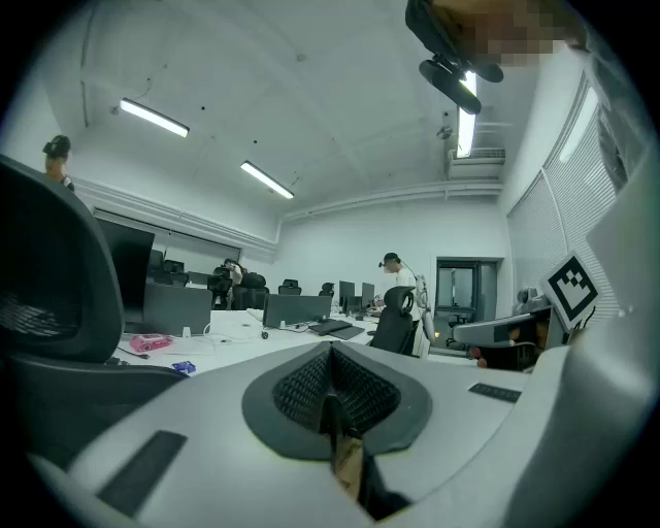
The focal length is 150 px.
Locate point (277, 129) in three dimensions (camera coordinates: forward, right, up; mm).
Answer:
(2011, -852, 2256)

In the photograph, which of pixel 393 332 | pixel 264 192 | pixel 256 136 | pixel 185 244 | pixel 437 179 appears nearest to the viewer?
pixel 393 332

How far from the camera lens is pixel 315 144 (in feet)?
7.655

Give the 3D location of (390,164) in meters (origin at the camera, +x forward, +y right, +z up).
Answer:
(2.537, 1.150, 1.926)

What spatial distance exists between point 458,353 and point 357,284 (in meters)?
2.518

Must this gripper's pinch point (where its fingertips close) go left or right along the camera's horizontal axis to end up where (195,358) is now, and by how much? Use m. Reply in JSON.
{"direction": "left", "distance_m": 0.539}

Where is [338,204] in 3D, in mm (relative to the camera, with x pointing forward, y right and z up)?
(3236, 198, 1328)

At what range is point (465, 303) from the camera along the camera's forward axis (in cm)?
218.3

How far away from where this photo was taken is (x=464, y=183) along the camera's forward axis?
1850mm

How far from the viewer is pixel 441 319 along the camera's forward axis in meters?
2.477

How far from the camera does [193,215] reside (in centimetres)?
234.1

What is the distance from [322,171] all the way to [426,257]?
2.633 m

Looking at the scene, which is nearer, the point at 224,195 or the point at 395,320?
the point at 395,320

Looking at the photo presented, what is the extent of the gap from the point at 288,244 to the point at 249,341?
3.693 m

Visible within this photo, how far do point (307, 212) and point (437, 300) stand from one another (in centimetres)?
342.4

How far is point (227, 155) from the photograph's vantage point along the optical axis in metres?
2.384

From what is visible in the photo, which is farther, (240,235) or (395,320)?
(240,235)

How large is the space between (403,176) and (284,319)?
3316 mm

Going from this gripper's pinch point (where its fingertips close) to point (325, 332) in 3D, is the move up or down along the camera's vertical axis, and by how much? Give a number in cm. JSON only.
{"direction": "down", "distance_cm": 42.6}

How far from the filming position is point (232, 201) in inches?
120.90

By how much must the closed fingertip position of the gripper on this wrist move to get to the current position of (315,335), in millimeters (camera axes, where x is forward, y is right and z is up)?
(941, -112, -446)

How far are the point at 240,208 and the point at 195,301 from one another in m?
3.355

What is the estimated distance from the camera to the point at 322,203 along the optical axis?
140.50 inches

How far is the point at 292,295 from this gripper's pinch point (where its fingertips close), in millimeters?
1150

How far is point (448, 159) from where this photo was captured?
191.6 centimetres

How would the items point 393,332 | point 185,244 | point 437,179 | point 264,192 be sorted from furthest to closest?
point 264,192
point 185,244
point 437,179
point 393,332
